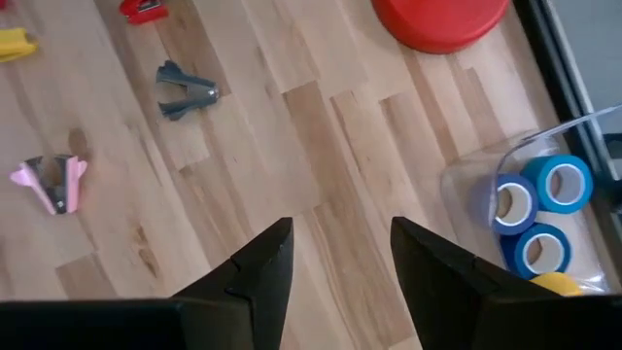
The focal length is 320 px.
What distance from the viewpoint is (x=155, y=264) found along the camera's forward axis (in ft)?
1.004

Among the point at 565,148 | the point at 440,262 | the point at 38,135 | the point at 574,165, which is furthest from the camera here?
the point at 565,148

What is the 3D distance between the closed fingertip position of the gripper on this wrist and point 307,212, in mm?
214

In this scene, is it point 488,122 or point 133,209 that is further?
point 488,122

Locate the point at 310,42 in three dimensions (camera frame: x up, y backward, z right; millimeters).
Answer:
(136, -321, -6)

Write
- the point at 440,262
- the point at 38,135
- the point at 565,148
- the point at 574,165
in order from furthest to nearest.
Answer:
1. the point at 565,148
2. the point at 574,165
3. the point at 38,135
4. the point at 440,262

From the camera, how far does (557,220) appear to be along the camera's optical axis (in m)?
0.348

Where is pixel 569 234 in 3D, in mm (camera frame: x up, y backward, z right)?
(-67, -350, 284)

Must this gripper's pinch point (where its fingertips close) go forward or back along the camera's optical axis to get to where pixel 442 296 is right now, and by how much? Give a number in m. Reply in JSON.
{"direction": "back", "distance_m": 0.037}

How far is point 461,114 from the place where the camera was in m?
0.338

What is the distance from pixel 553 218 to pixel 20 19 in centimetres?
57.8

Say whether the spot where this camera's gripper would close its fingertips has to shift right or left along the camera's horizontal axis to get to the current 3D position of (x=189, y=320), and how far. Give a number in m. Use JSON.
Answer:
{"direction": "left", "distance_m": 0.025}

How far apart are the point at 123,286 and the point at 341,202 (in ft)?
0.752

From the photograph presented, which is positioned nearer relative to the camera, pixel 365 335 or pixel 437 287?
pixel 437 287

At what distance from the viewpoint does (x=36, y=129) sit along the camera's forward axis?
0.294m

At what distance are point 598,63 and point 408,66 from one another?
215mm

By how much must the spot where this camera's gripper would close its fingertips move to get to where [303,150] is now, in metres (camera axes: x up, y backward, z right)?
(0.044, -0.212, -0.023)

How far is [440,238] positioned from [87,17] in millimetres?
372

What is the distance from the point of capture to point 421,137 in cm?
33.4

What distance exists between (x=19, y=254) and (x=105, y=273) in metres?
0.078

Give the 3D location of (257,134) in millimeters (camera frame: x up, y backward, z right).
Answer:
(41, -316, -60)

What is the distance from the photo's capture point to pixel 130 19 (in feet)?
0.971

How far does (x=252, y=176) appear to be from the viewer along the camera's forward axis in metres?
0.316

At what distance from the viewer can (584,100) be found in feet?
1.096

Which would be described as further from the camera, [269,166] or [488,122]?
[488,122]

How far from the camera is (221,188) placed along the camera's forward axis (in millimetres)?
313

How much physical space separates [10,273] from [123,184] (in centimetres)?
13.1
